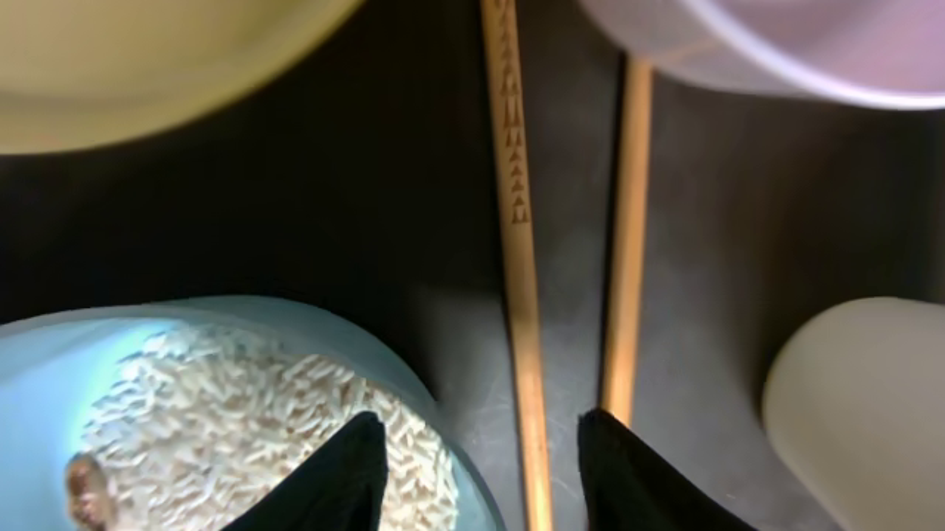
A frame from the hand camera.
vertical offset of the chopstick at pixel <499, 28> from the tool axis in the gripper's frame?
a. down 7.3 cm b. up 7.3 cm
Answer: b
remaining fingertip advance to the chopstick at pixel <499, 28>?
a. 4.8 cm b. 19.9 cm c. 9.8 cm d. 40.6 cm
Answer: a
